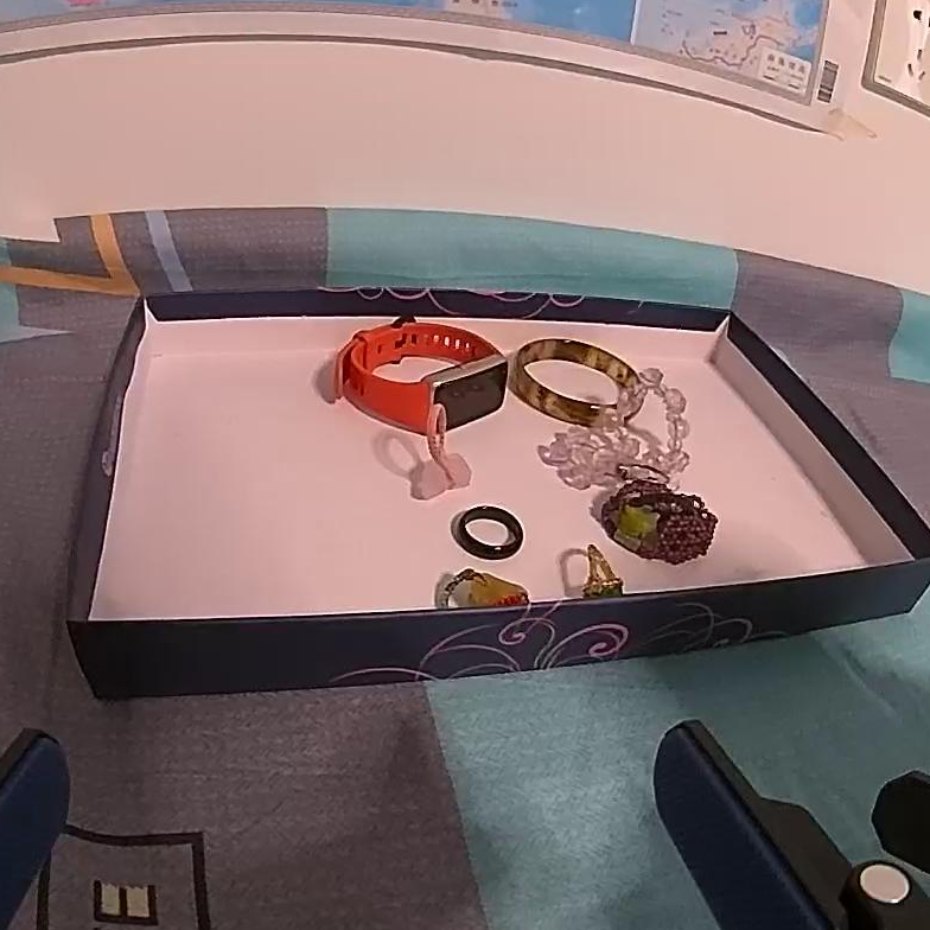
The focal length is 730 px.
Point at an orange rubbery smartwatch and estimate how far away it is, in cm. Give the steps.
Position in the image: (469, 389)
Edges: (337, 356), (503, 397)
Apparent size = √((503 − 337)² + (397 − 356)²) = 171 px
Physical size ≈ 6.9 cm
Depth = focal length × physical size / apparent size = 730 × 6.9 / 171 = 29.5 cm
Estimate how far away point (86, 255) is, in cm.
34.3
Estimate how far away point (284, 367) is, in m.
0.31
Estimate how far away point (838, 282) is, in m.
0.41
